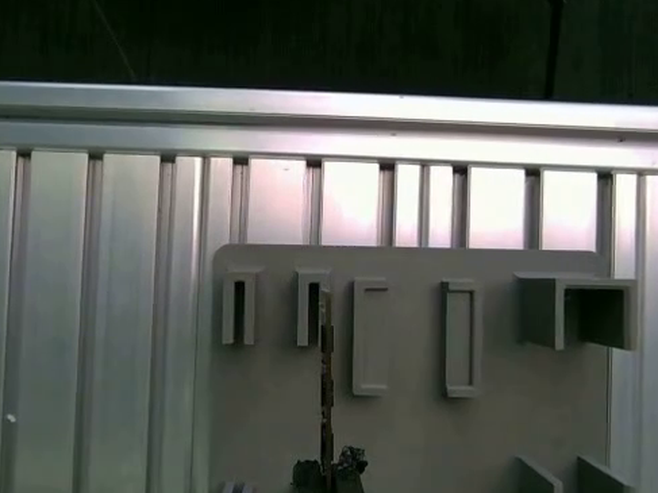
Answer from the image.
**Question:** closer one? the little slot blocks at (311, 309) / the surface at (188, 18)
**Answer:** The little slot blocks at (311, 309)

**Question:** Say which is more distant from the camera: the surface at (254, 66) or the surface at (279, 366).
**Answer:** The surface at (254, 66)

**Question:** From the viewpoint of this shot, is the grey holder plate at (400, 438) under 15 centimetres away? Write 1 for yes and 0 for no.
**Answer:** 0

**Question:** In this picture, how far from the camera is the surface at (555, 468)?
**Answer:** 28.4 centimetres

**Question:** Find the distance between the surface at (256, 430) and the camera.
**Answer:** 27.4 centimetres

